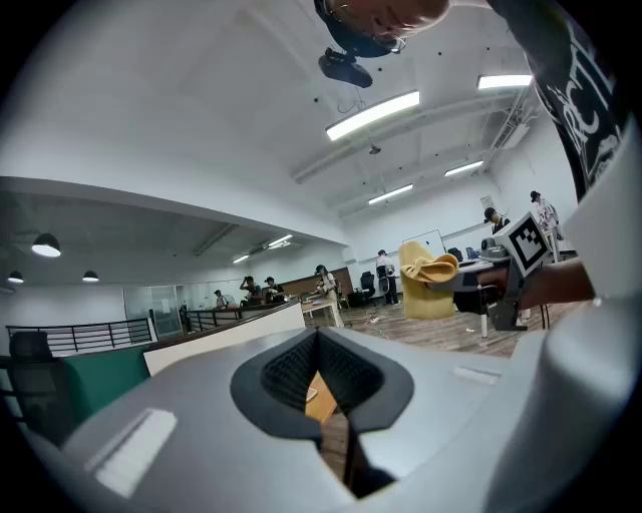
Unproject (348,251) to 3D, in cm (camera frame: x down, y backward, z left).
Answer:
(-13.7, -532.3, -96.5)

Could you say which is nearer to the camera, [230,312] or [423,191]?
[230,312]

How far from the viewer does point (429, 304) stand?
20.4 cm

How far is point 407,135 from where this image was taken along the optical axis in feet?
8.23

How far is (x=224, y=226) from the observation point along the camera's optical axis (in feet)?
13.44

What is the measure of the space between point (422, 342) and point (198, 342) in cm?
271.7

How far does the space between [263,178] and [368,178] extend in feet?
9.58

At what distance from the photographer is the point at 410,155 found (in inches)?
124.41

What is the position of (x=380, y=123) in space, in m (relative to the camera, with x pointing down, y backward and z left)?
(-2.466, -2.180, -1.101)

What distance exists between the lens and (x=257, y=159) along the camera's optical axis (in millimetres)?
2139

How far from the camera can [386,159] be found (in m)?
3.22

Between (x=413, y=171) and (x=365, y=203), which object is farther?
(x=365, y=203)

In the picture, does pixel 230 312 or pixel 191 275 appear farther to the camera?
pixel 191 275

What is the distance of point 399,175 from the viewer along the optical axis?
3727 mm

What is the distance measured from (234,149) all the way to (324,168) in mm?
1847

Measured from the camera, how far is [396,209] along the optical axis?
187.33 inches

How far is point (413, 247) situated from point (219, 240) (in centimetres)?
547.4
